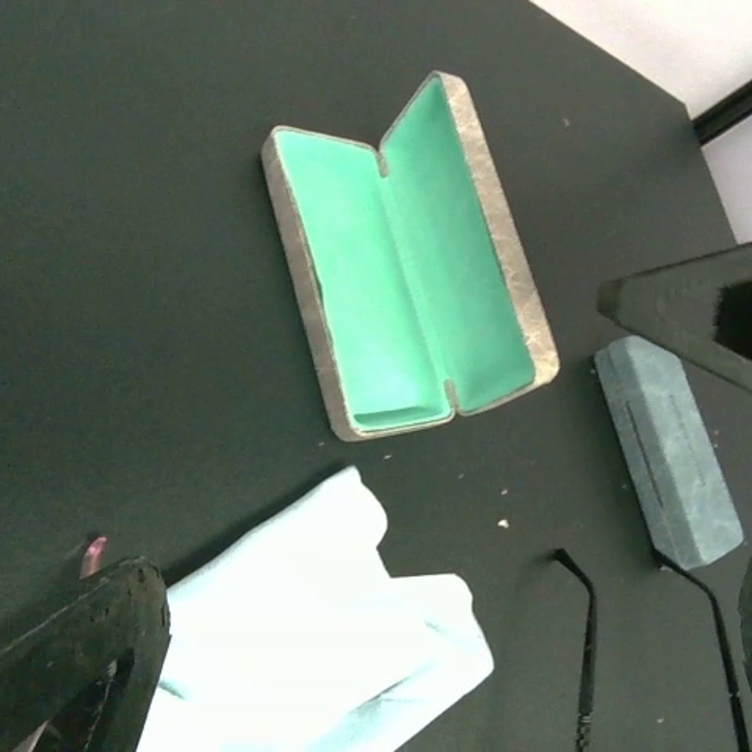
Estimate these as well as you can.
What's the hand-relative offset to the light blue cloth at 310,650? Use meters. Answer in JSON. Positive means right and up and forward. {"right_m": -0.057, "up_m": -0.126, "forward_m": 0.097}
